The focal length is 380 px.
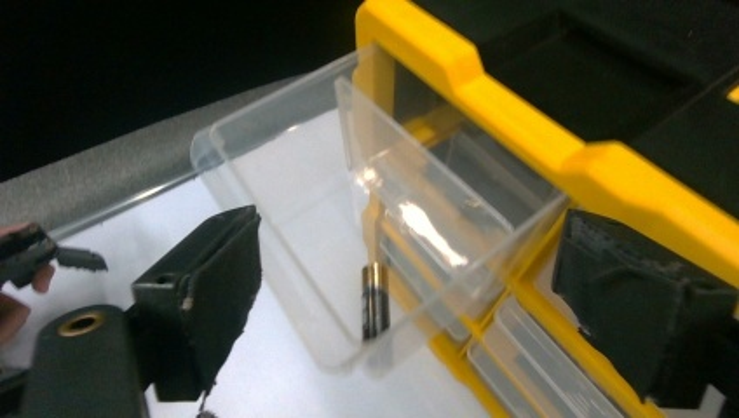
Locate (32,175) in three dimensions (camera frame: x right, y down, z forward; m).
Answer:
(-1.036, -0.103, 1.157)

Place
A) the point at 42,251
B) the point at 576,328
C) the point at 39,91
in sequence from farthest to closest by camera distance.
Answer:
the point at 39,91 > the point at 42,251 > the point at 576,328

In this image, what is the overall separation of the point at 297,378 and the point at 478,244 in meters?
0.293

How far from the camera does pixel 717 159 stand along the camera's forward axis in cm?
12.0

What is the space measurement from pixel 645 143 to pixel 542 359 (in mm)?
127

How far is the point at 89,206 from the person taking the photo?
1.228 metres

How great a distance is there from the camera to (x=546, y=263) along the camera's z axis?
182 millimetres

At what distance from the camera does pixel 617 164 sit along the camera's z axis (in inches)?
4.75

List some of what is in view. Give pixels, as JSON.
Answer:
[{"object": "clear drawer", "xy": [288, 235]}]

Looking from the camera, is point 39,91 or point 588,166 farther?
point 39,91

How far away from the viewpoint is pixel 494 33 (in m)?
0.162

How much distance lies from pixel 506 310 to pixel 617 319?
0.478 feet

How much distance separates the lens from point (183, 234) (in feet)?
1.558

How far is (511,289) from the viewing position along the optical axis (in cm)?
20.7

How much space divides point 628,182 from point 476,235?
0.058 m

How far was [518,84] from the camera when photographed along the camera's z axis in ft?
0.517

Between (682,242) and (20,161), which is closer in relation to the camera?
(682,242)

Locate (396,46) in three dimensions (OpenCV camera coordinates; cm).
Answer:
(1.3, -7.6, 17.7)
